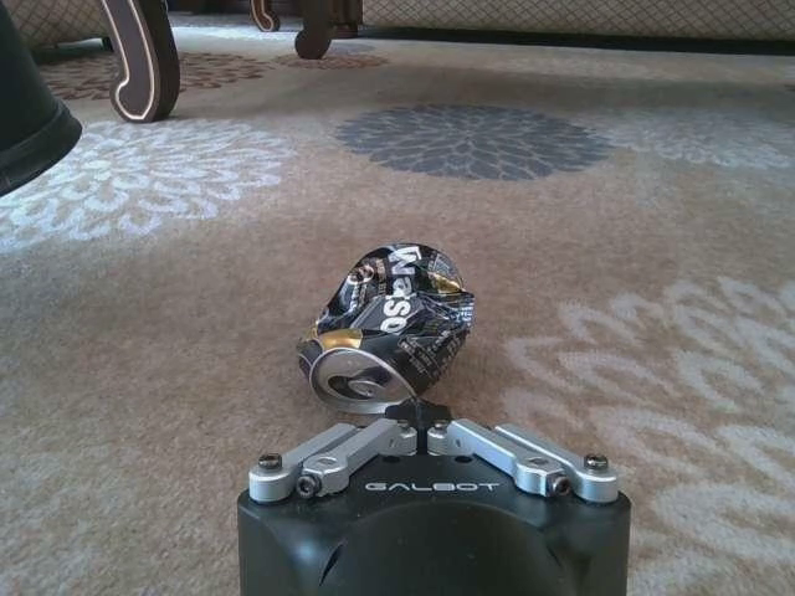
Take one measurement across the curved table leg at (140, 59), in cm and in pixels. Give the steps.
True size ≈ 7.7 cm
Opposite edges: (120, 61), (177, 56)
Size in pixels = sqrt((177 - 120)^2 + (61 - 56)^2) = 57 px
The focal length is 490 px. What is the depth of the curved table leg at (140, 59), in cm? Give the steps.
Depth = focal length * true size / size in pixels = 490 * 7.7 / 57 = 66.2 cm
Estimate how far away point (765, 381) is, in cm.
27.1
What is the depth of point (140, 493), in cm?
20.9
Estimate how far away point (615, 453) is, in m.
0.228
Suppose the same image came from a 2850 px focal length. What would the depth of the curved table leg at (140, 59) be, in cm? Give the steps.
Depth = focal length * true size / size in pixels = 2850 * 7.7 / 57 = 385.0 cm
